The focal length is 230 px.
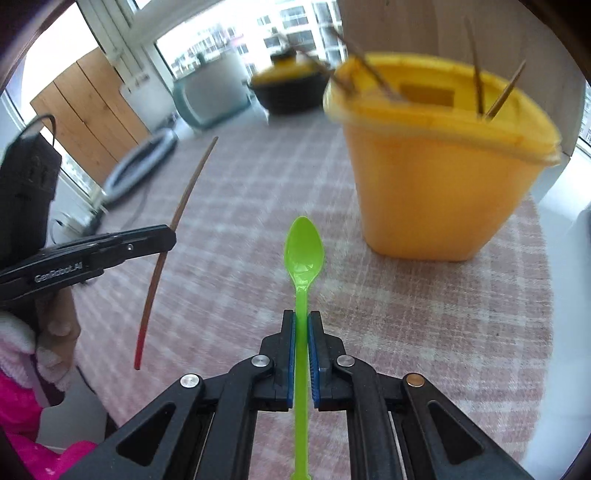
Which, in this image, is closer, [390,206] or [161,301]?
[390,206]

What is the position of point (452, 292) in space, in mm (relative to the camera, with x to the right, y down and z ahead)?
(134, 31, 161)

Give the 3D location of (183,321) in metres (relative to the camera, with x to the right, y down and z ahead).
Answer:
(-0.122, 0.069, 0.215)

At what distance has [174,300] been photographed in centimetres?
23.0

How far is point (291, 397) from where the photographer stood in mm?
66

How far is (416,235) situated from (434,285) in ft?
0.18

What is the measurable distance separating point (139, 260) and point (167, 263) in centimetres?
7.2

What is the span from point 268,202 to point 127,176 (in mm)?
509

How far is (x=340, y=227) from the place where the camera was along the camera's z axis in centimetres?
22.0

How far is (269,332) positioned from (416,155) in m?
0.17

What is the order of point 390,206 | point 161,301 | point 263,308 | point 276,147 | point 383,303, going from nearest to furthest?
point 390,206 → point 383,303 → point 263,308 → point 161,301 → point 276,147

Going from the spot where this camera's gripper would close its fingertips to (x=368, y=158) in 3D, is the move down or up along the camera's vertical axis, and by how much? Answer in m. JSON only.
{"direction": "up", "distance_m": 0.087}

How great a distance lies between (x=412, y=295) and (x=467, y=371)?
0.275 ft

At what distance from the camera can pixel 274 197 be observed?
0.26 m

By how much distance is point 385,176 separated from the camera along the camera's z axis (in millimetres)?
108

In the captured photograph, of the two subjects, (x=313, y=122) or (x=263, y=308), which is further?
(x=313, y=122)

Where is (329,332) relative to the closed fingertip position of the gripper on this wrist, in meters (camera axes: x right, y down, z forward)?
(0.025, 0.025, 0.047)

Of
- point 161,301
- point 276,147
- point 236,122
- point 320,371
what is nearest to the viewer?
point 320,371

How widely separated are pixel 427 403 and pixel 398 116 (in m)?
0.10

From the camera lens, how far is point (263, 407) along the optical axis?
65 millimetres

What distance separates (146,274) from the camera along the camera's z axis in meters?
0.26

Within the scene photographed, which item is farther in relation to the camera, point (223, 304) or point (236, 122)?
point (236, 122)

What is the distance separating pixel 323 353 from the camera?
0.274ft

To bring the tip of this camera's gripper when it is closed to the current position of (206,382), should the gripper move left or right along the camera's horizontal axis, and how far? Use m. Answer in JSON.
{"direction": "left", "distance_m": 0.034}

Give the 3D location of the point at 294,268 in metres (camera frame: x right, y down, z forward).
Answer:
(-0.001, 0.007, 0.134)

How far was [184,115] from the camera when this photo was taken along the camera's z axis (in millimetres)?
374

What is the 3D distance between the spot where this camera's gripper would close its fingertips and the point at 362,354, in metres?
0.07
